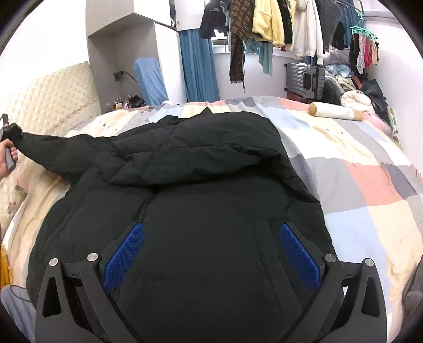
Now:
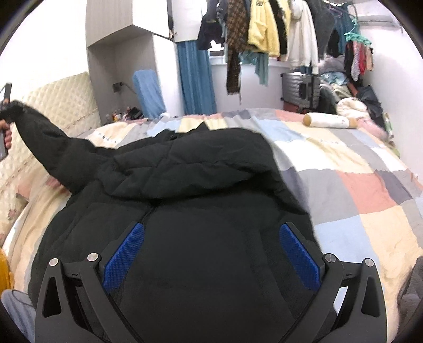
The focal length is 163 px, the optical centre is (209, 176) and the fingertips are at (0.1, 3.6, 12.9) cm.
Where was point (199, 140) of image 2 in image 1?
[204, 123]
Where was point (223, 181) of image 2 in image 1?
[229, 165]
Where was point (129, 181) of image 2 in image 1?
[129, 167]
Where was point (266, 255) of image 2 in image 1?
[276, 246]
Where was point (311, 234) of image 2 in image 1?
[321, 225]
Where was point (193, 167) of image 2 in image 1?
[197, 151]
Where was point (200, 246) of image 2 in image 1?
[205, 235]
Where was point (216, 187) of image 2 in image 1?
[222, 172]
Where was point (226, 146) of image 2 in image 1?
[233, 130]
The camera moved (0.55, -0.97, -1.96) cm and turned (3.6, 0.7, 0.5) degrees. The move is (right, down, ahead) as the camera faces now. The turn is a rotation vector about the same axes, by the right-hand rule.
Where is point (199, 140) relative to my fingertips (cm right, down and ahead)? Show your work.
Same point in image 1: (204, 123)
Lens distortion: small
Corrected for the turn = (204, 123) rotated by (-3.6, -0.7, -0.5) degrees = (202, 134)
Shift in y = 134 - 140 = -6 px, too small to triangulate
Depth ~ 34.4 cm
Right of the camera = (x - centre x) * depth / focal length = (199 - 209) * 34.4 / 163 = -2.1 cm
Down from the camera = (y - centre y) * depth / focal length = (140 - 176) * 34.4 / 163 = -7.6 cm
From the fingertips = (right, down, depth) - fingertips = (-2.1, -7.6, 34.4) - (0.1, 3.6, 12.9) = (-2.2, -11.2, 21.5) cm
Between the fingers? no
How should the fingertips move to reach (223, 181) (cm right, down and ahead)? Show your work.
Same point in image 1: (229, 165)
Lens distortion: small
Corrected for the turn = (229, 165) rotated by (-3.6, -0.7, -0.5) degrees = (227, 175)
Shift in y = 175 - 181 = -6 px, too small to triangulate
Depth ~ 28.6 cm
Right of the camera = (x - centre x) * depth / focal length = (223 - 209) * 28.6 / 163 = 2.5 cm
Down from the camera = (y - centre y) * depth / focal length = (181 - 176) * 28.6 / 163 = 0.9 cm
From the fingertips = (right, down, depth) - fingertips = (2.5, 0.9, 28.6) - (0.1, 3.6, 12.9) = (2.4, -2.7, 15.7) cm
Between the fingers? no
